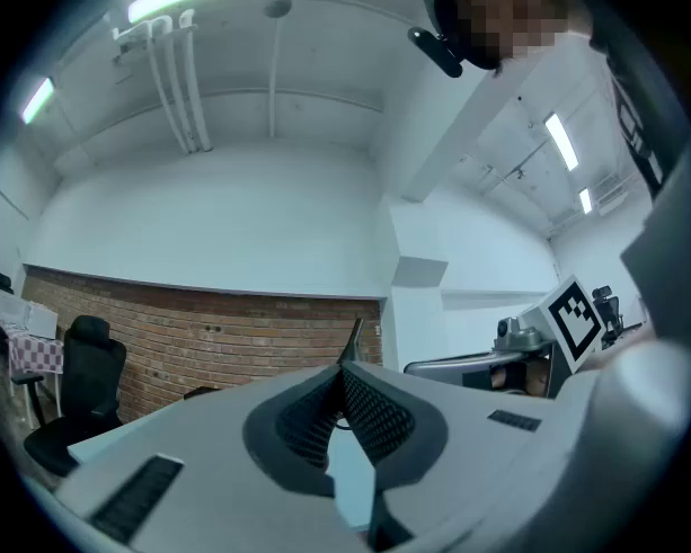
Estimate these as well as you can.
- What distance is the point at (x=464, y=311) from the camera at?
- 53.1 inches
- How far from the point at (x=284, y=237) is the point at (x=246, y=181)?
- 24.4 inches
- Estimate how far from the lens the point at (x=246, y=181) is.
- 43.2 inches
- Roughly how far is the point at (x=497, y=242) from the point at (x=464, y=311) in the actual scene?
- 51.9 inches
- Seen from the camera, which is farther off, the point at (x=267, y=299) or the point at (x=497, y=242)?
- the point at (x=497, y=242)
